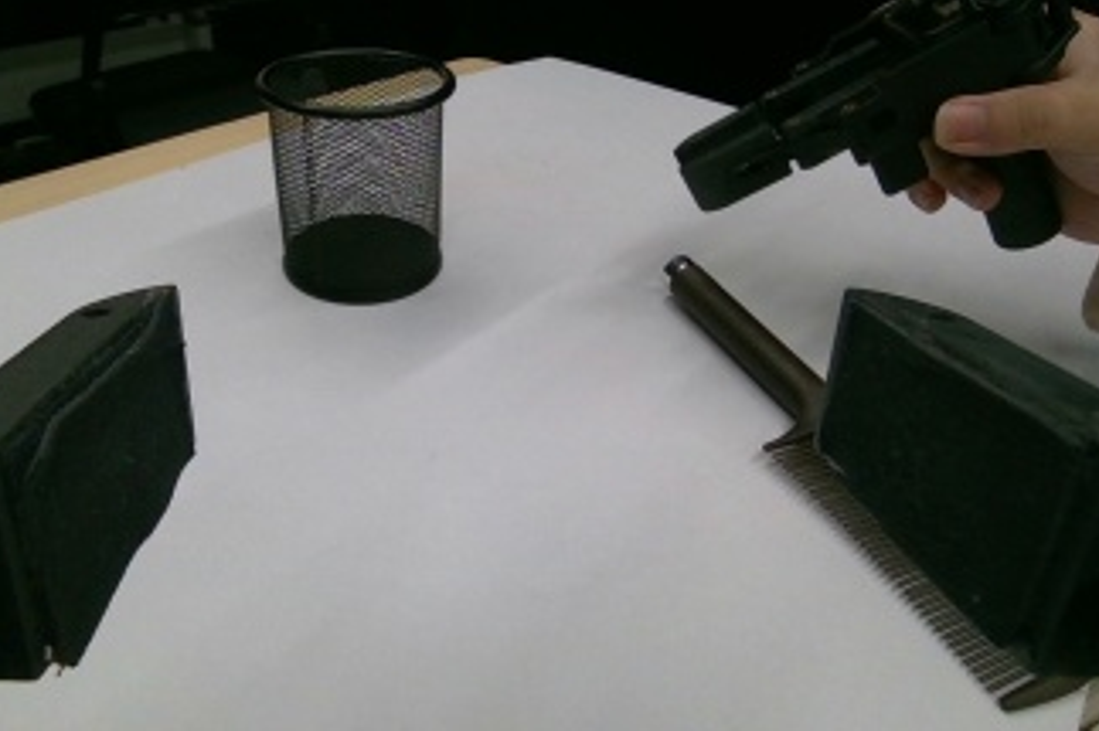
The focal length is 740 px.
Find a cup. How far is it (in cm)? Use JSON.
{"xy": [382, 232], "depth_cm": 34.5}
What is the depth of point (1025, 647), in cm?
7.2
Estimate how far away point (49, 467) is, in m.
0.07
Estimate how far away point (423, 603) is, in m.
0.23
